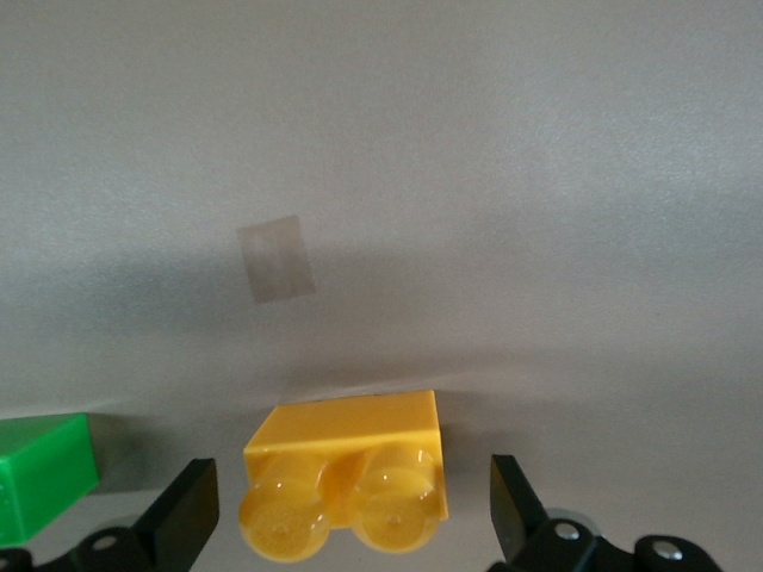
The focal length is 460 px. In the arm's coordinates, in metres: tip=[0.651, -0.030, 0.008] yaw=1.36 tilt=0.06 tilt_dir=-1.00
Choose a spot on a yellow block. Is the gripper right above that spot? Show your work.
Yellow block: pixel (348, 461)
Going straight down, the gripper lands at: (356, 465)
Gap right in the image ~ 0.000 m
Gap up in the image ~ 0.011 m
Image right, in the arm's axes = (cos(yaw), sin(yaw)) = (cos(1.36), sin(1.36)) = (0.209, 0.978)
Image up, in the arm's axes = (-sin(yaw), cos(yaw)) = (-0.978, 0.209)
Move = gap right * image right + gap up * image up = 0.000 * (0.209, 0.978) + 0.011 * (-0.978, 0.209) = (-0.011, 0.002) m
New position = tip + move = (0.651, -0.030) + (-0.011, 0.002) = (0.640, -0.028) m
Distance to move = sqrt((-0.011)**2 + 0.002**2) = 0.011 m
Lined up (within 0.02 m)? 0.011 < 0.02, so yes
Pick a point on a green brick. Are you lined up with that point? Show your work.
Green brick: pixel (49, 471)
Going straight down, the gripper lands at: (356, 465)
Gap right in the image ~ -0.109 m
Gap up in the image ~ 0.000 m
Image right, in the arm's axes = (cos(yaw), sin(yaw)) = (cos(1.36), sin(1.36)) = (0.209, 0.978)
Image up, in the arm's axes = (-sin(yaw), cos(yaw)) = (-0.978, 0.209)
Move = gap right * image right + gap up * image up = -0.109 * (0.209, 0.978) + 0.000 * (-0.978, 0.209) = (-0.023, -0.107) m
New position = tip + move = (0.651, -0.030) + (-0.023, -0.107) = (0.628, -0.137) m
Distance to move = sqrt((-0.023)**2 + (-0.107)**2) = 0.109 m
Lined up (within 0.02 m)? 0.109 >= 0.02, so no
